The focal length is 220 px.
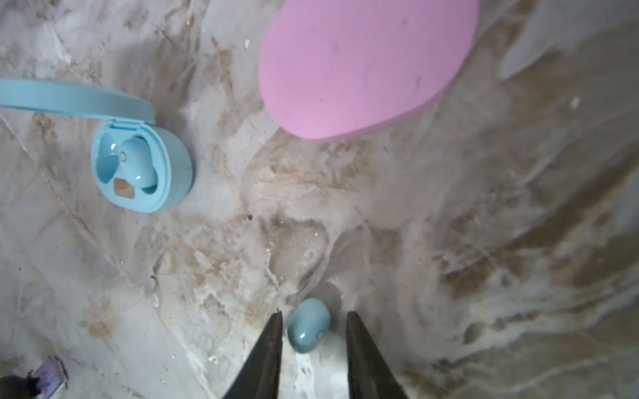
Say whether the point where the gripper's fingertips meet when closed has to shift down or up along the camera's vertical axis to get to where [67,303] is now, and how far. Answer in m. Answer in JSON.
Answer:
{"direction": "down", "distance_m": 0.033}

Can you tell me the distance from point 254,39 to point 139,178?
0.252ft

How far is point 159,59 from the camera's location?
11.7 centimetres

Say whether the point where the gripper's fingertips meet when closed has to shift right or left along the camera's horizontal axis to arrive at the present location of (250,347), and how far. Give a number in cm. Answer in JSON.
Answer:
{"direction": "left", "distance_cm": 3.3}

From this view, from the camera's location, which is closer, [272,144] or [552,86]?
[552,86]

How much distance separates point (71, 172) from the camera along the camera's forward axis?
0.524ft

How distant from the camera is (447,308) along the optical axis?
0.082 metres

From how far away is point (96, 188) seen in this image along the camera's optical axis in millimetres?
152

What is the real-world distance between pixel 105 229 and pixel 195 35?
136mm

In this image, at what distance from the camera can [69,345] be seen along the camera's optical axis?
0.642 ft

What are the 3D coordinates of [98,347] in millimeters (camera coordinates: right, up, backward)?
(-172, -112, -178)

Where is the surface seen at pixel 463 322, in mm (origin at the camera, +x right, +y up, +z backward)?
(54, -43, -81)

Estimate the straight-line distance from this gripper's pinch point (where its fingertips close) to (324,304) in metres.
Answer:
0.010

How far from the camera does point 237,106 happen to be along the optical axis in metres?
0.104

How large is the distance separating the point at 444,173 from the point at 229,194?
0.309 feet

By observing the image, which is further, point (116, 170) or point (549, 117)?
point (116, 170)

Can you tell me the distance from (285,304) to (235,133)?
0.080m

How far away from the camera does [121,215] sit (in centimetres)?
14.5

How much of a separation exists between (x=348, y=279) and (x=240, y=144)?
0.247ft

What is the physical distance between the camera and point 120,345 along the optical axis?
165 millimetres

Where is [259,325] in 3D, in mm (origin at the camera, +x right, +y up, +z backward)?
(-29, -62, -116)

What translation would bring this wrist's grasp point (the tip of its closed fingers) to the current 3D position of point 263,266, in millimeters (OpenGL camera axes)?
(-24, 19, -16)

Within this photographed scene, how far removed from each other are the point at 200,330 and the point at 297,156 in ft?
0.373

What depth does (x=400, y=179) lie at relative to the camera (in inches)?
3.26
